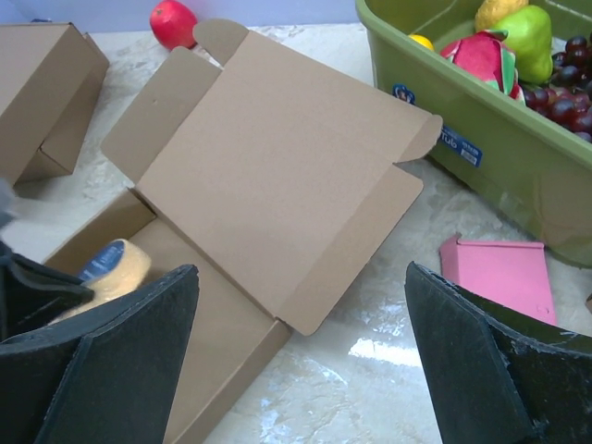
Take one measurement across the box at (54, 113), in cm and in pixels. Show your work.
Physical size ≈ 22.1 cm
Opposite edges: (54, 24), (54, 176)
Apparent size = 176 - 24 = 152 px
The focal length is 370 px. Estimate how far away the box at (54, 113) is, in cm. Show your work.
Distance from the camera = focal length · physical size / apparent size = 370 · 22.1 / 152 = 53.8 cm
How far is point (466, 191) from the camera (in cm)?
41.9
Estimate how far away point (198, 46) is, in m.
0.65
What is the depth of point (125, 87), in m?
0.63
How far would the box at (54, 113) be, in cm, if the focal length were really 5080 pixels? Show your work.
Distance from the camera = focal length · physical size / apparent size = 5080 · 22.1 / 152 = 738.6 cm
